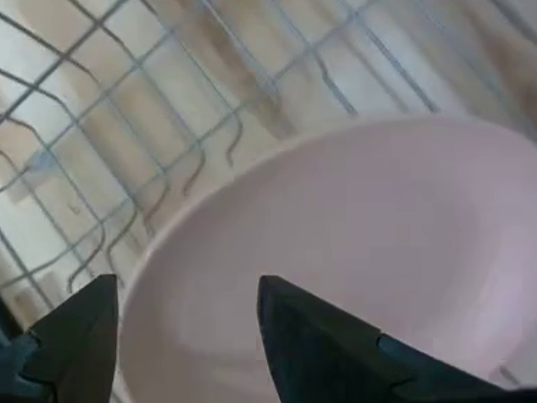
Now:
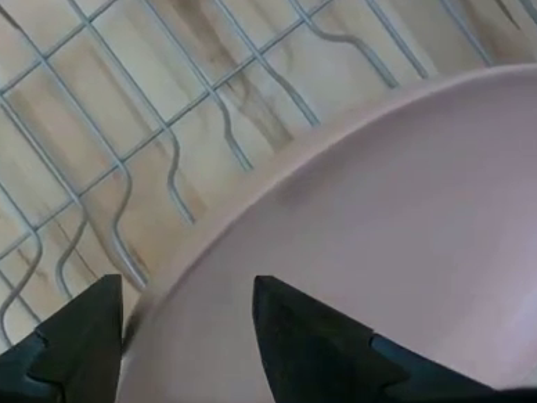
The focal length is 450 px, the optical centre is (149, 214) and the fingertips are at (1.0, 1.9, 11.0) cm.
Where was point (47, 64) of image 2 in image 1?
[109, 98]
